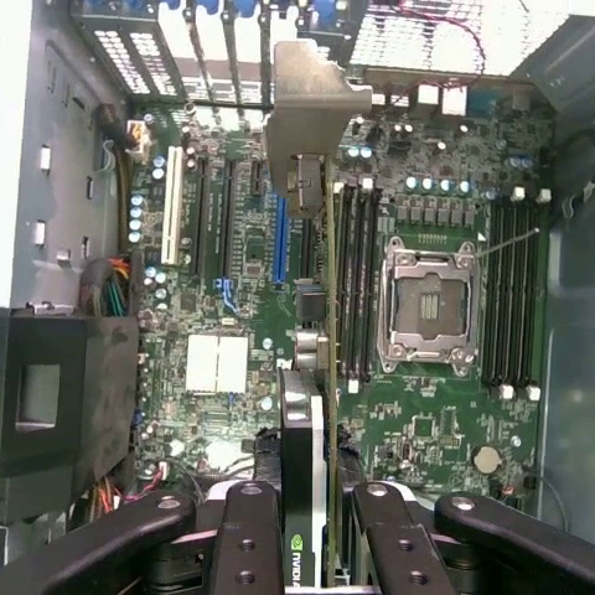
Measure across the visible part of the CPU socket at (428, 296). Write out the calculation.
Actual size ≈ 8.6 cm
Edges: (426, 362), (431, 251)
Size in the image = √((431 - 426)² + (362 - 251)²) = 111 px
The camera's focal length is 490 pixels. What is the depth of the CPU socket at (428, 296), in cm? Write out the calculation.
Distance from the camera = focal length · actual size / size in the image = 490 · 8.6 / 111 = 38.0 cm
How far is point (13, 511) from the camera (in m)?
0.243
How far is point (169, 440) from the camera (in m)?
0.383
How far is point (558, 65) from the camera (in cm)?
30.0
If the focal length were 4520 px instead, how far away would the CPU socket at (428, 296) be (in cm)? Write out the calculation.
Distance from the camera = focal length · actual size / size in the image = 4520 · 8.6 / 111 = 350.2 cm
